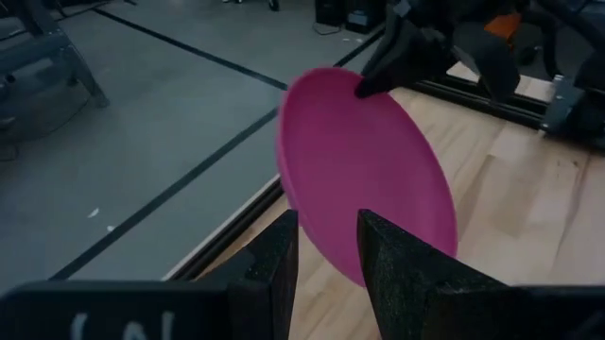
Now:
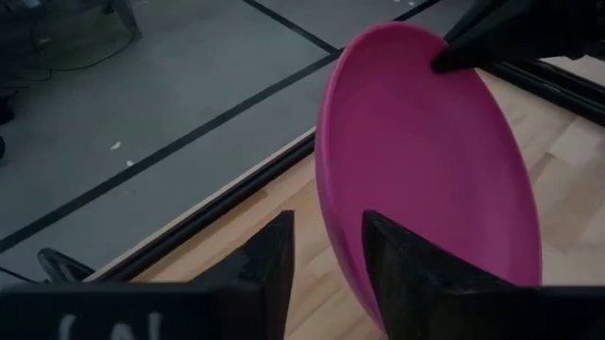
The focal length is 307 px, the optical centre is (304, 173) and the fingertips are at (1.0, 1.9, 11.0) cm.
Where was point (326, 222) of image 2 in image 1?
[312, 240]
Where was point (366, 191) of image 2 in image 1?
[331, 209]
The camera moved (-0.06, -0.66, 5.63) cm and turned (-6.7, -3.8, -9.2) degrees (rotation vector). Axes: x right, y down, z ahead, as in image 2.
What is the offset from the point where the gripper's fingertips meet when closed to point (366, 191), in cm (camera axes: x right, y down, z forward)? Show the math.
In image 1: (331, 209)
Lens distortion: small
Without the rotation = (331, 209) rotated by (6.7, 3.8, 9.2) degrees = (348, 179)
Disparity in x = 348 - 366 = -18 px
Pixels from centre = 348 - 304 = 44 px
Depth = (focal length * move right - pixels from centre * move ahead) / disparity = (307 * (-0.06) - 44 * 5.63) / (-18) = (-18.42 - 247.72) / (-18) = -266.14 / (-18) = 14.8 cm
Right of the camera = (x - centre x) * depth / focal length = (366 - 304) * 14.8 / 307 = 3.0 cm
Down from the camera = (y - centre y) * depth / focal length = (191 - 173) * 14.8 / 307 = 0.9 cm
Offset = (right, down, depth) - fingertips = (3.0, 0.9, 14.8) - (1.0, 1.9, 11.0) = (2.0, -1.0, 3.8) cm
Between the fingers? no
